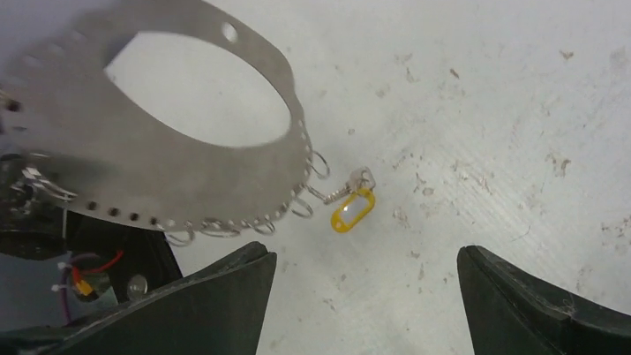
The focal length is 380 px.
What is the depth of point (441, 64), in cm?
35.5
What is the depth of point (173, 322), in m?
0.08
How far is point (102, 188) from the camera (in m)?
0.16
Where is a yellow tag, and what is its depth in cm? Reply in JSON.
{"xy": [356, 206], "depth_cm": 35.4}
